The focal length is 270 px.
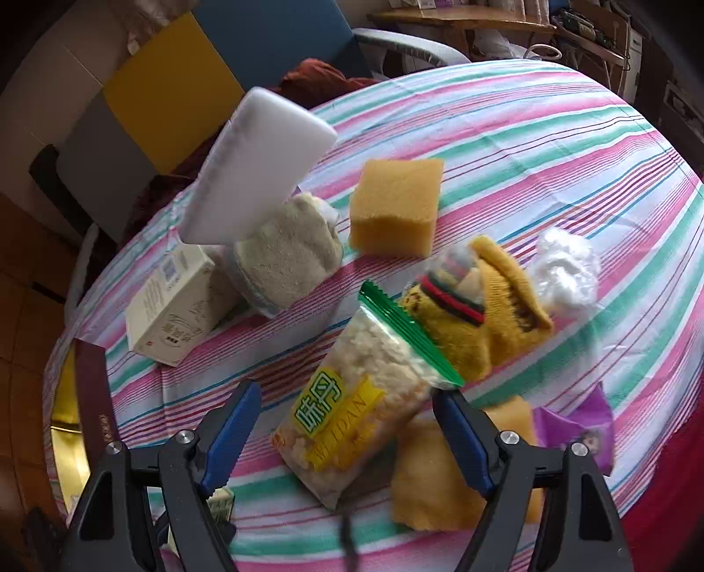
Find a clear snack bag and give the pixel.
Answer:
[374,365]

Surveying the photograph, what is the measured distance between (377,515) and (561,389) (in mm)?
125

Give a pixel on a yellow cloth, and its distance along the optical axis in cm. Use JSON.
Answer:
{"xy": [431, 475], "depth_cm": 9.7}

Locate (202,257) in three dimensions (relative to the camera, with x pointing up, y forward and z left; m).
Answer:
(0.034, 0.165, 0.098)

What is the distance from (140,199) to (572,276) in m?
0.756

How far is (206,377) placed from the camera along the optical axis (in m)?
0.187

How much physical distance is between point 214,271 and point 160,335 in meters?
0.068

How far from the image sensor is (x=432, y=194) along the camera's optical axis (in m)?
0.149

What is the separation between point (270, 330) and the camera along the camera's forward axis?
186 millimetres

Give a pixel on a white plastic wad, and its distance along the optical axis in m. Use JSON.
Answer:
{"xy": [563, 264], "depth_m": 0.102}

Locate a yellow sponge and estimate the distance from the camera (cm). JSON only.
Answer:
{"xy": [396, 207], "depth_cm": 15.1}

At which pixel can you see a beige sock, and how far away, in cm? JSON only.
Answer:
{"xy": [286, 264], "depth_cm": 15.4}

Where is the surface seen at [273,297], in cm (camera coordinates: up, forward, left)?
(0.6, 16.2, 4.5)

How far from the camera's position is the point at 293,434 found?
0.423 feet

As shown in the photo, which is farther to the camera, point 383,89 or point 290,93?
point 290,93

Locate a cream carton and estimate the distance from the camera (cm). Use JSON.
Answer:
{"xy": [172, 308], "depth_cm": 16.5}

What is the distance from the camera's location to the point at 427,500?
94mm

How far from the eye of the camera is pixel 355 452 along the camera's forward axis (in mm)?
108

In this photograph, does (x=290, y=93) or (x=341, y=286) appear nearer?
(x=341, y=286)

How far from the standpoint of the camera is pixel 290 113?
0.099 m

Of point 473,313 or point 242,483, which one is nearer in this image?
point 473,313

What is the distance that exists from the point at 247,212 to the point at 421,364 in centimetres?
12.3

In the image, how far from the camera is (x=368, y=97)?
0.267 meters
